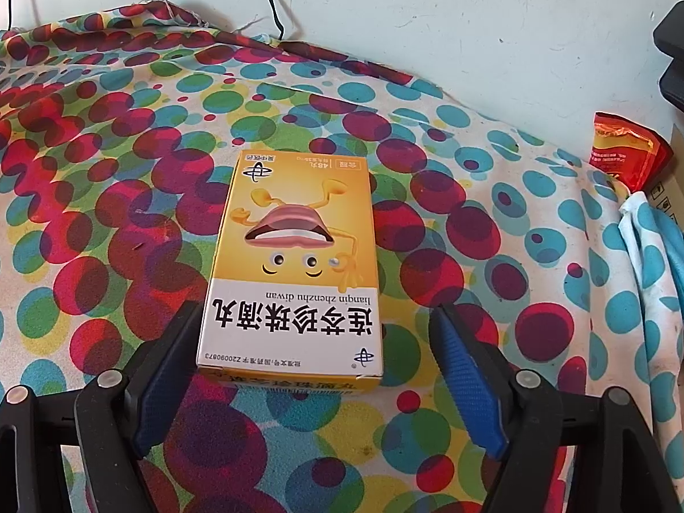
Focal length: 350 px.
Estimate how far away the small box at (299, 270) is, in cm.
10.4
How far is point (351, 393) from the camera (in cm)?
10.8
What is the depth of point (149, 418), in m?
0.06
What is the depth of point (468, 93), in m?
0.22
